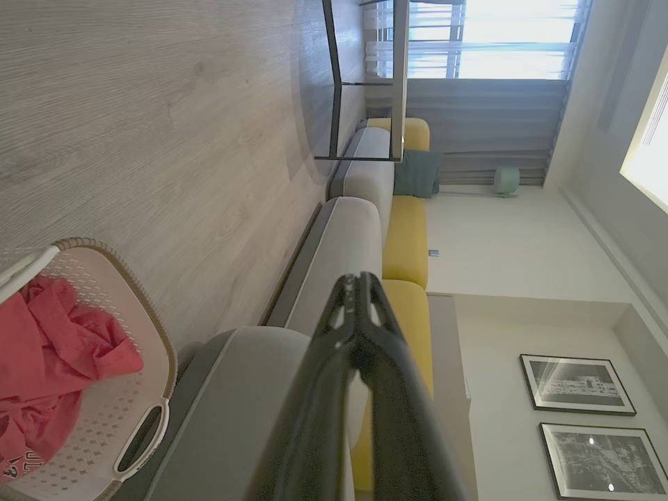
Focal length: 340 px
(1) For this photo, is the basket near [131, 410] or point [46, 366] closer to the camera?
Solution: Point [46, 366].
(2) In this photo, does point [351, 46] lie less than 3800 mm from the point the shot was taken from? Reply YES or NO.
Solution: YES.
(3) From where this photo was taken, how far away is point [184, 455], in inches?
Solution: 22.9 in.
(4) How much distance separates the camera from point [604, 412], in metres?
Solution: 2.104 m.
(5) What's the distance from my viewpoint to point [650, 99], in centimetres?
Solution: 240.0 cm.
